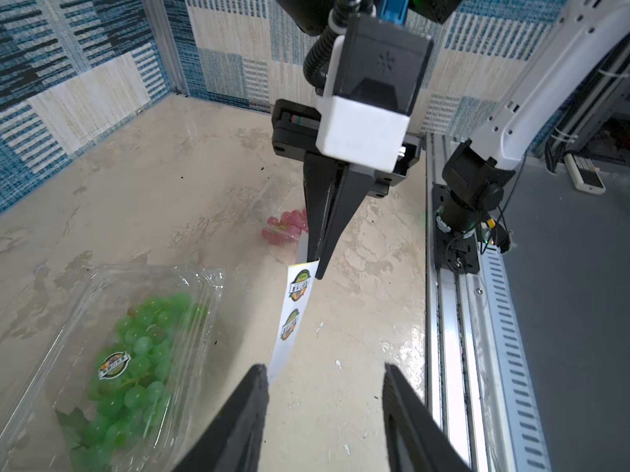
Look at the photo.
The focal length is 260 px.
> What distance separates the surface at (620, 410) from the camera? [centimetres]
approx. 31.2 centimetres
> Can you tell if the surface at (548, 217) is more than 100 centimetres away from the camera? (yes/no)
no
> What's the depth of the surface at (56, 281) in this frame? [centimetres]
approx. 39.2 centimetres
